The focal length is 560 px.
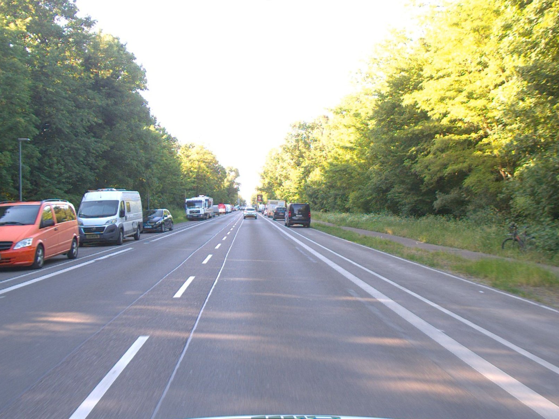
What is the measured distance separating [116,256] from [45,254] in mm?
3407

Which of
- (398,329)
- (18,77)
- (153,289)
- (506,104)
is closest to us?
(398,329)

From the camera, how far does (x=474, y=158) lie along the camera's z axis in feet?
96.1

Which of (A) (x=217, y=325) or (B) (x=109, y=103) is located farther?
(B) (x=109, y=103)

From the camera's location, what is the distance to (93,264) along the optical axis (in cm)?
1635

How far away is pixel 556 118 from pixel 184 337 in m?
17.1

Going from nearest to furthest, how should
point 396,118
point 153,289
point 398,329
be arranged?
1. point 398,329
2. point 153,289
3. point 396,118

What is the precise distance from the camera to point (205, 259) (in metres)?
16.7

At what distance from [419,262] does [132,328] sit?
11.2 meters

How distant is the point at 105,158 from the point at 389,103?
998 inches

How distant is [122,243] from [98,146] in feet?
59.5

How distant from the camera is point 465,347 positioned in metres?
6.43

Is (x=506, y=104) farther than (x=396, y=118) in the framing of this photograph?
No

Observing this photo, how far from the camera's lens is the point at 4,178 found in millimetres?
29159

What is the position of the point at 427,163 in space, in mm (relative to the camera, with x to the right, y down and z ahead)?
(7752, -2306, 29838)

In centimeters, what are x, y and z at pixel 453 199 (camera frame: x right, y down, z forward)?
(958, -54, 3132)

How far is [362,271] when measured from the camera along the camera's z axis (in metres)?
14.0

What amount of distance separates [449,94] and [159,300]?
20990mm

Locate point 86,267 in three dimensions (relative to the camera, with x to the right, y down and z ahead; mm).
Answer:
(-5185, 1501, 15068)

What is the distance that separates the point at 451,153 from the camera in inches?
1142

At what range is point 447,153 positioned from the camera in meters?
29.0

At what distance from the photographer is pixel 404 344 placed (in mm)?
6448

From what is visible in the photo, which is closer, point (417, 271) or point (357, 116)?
point (417, 271)
